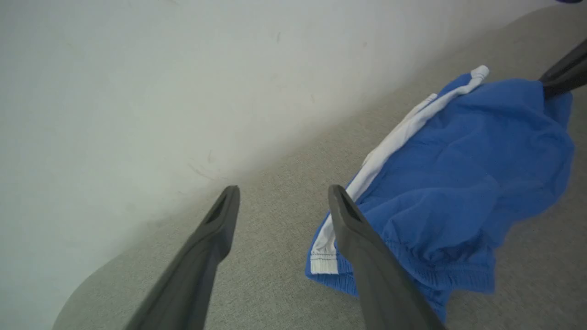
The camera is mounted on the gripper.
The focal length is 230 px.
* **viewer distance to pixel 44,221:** 14.9 inches
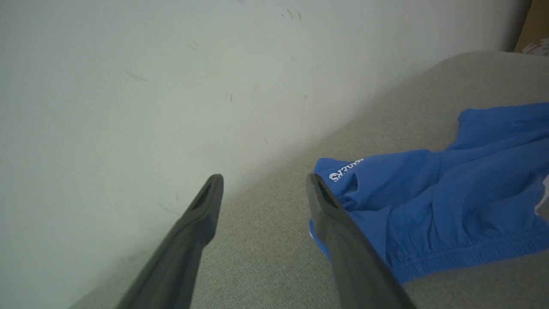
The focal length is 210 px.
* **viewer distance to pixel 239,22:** 13.4 inches
